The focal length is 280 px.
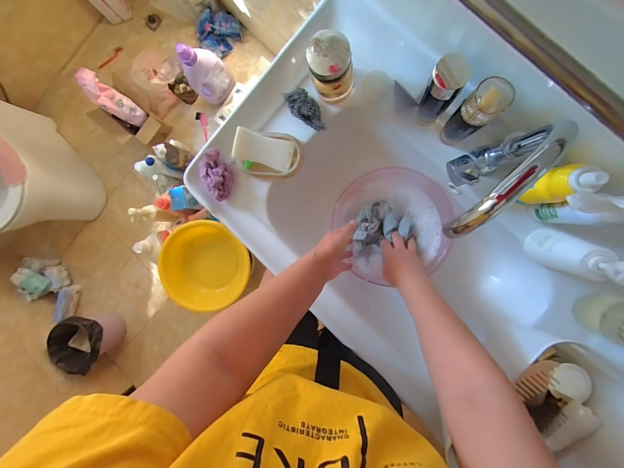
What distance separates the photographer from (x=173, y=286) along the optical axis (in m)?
1.144

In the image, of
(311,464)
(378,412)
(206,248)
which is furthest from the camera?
(206,248)

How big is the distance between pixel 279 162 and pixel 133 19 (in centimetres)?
143.6

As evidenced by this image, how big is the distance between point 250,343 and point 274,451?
0.380 ft

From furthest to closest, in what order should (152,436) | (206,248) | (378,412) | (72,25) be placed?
(72,25)
(206,248)
(378,412)
(152,436)

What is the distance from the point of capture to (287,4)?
86.9cm

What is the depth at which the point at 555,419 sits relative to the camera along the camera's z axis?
420 mm

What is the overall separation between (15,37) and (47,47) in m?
0.111

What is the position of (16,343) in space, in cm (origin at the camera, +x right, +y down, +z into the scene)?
(-129.1, 47.7, 120.9)

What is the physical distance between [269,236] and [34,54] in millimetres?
1614

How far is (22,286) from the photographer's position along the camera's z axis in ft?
4.430

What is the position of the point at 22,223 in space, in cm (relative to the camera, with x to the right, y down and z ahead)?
(-114.3, -4.2, 109.0)

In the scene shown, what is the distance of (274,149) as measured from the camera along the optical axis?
50.8 cm

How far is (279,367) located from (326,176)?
1.328ft

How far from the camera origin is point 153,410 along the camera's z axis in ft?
0.649

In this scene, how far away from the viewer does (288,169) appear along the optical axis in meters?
0.521

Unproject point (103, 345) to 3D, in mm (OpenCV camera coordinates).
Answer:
(-1049, 562, 1392)

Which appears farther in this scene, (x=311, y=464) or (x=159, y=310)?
(x=159, y=310)

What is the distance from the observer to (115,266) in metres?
1.450

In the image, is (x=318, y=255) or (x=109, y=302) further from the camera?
(x=109, y=302)

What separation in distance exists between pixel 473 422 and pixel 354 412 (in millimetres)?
115

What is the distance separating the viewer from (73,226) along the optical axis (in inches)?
60.71

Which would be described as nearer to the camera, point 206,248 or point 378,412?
point 378,412
